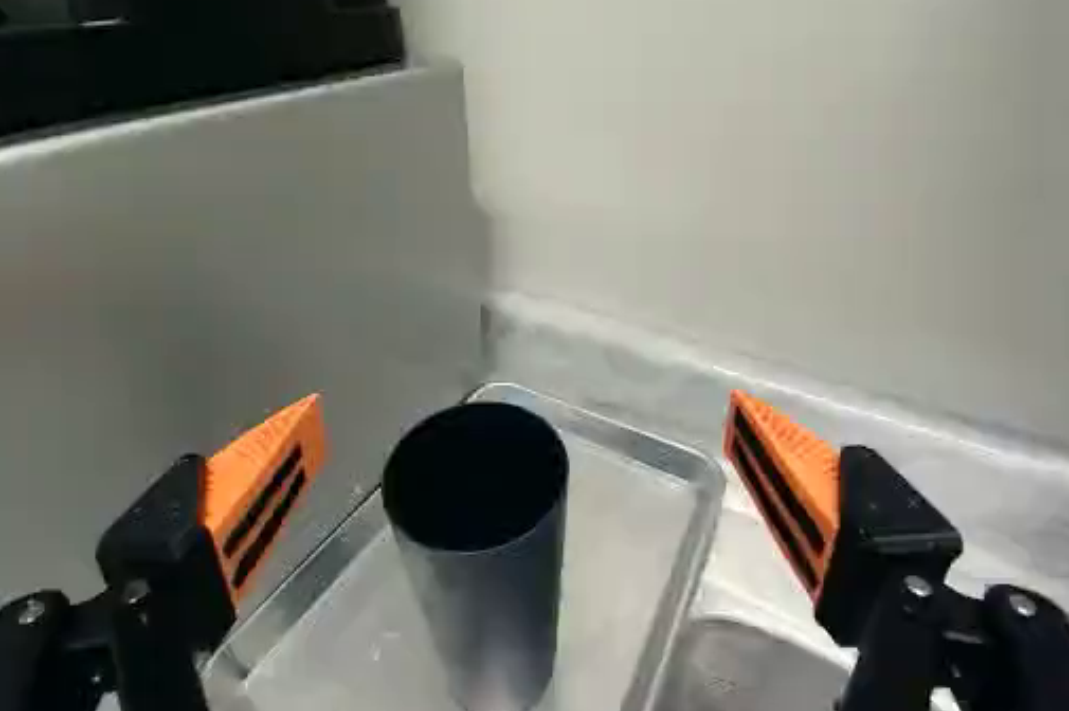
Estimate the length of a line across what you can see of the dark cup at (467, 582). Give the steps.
Physical span ≈ 17.4 cm
Edges: (459, 703), (481, 402)
Apparent span = √((481 - 459)² + (703 - 402)²) = 302 px
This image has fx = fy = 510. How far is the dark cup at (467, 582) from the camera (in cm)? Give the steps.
Distance from the camera = focal length · physical span / apparent span = 510 · 17.4 / 302 = 29.4 cm
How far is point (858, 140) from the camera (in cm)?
32.1
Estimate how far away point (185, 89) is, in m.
0.24
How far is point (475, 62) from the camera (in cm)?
43.3
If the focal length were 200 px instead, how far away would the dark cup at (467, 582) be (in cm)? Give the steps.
Distance from the camera = focal length · physical span / apparent span = 200 · 17.4 / 302 = 11.5 cm
